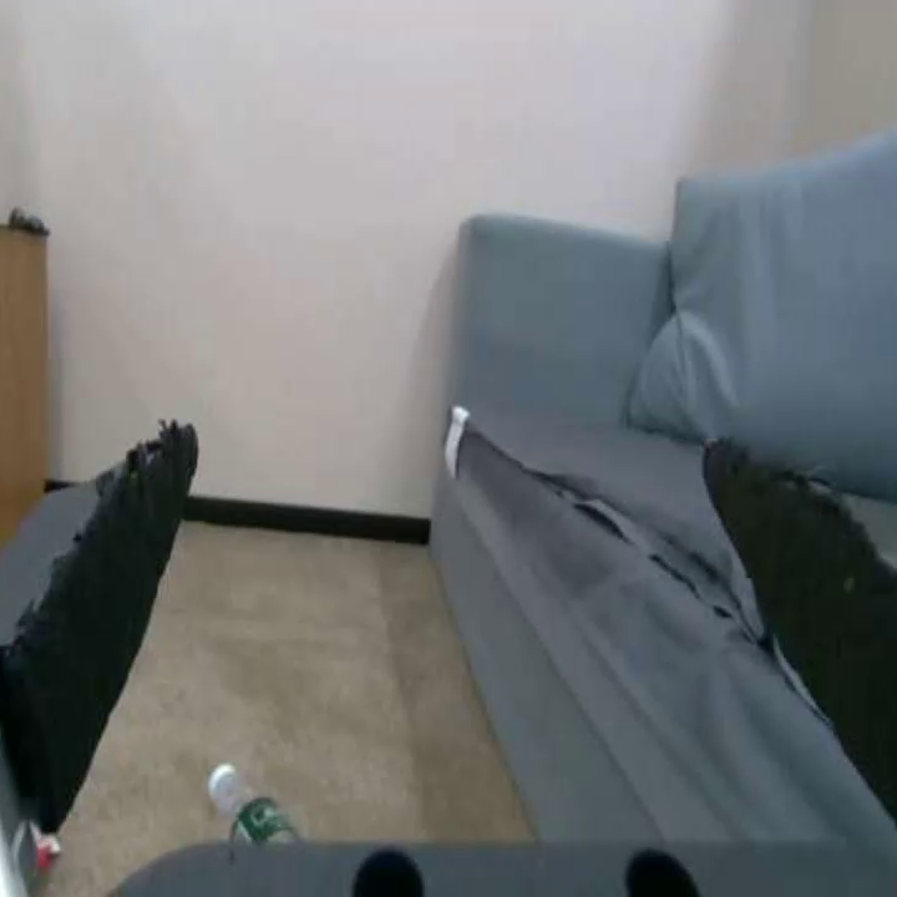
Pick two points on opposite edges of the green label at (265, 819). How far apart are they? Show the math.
Actual size ≈ 5.0 cm
Edges: (234, 824), (286, 817)
Apparent size = √((286 - 234)² + (824 - 817)²) = 52 px
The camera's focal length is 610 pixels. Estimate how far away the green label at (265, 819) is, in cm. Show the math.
Distance from the camera = focal length × actual size / apparent size = 610 × 5.0 / 52 = 58.7 cm
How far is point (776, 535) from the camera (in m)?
0.099
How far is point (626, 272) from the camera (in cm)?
122.9
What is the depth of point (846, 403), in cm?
86.0
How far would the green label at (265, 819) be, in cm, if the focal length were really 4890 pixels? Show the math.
Distance from the camera = focal length × actual size / apparent size = 4890 × 5.0 / 52 = 470.2 cm
